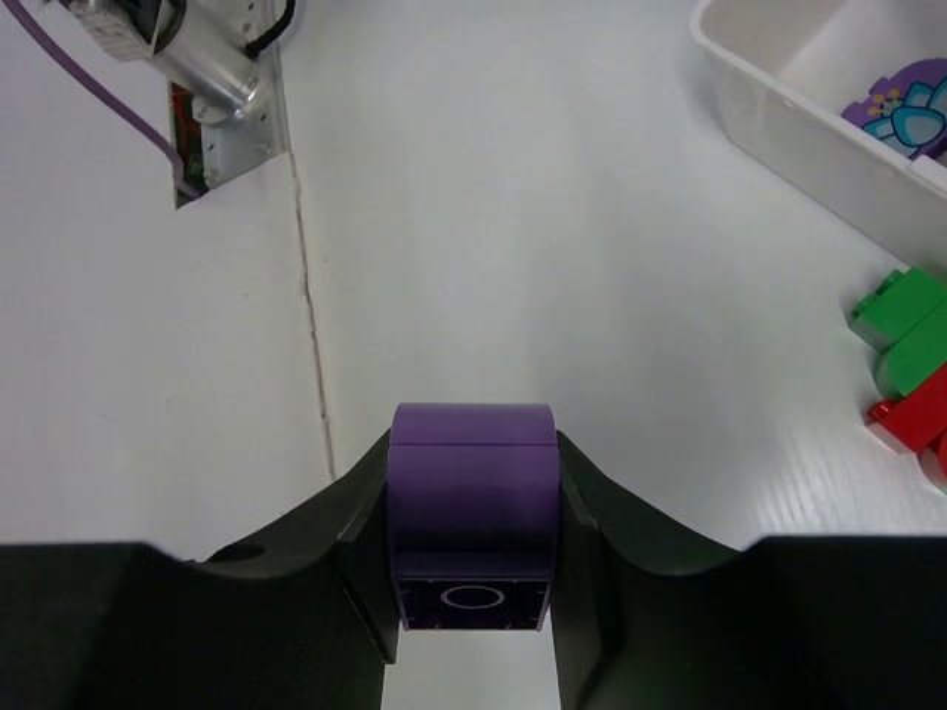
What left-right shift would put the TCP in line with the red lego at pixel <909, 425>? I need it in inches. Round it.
right 8
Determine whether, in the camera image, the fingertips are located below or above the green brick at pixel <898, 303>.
below
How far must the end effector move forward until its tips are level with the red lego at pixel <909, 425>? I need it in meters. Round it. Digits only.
0.06
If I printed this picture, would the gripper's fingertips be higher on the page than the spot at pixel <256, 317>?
no
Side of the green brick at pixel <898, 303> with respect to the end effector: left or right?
right
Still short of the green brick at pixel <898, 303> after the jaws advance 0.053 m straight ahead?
yes
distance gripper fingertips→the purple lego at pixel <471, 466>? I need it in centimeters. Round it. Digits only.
4
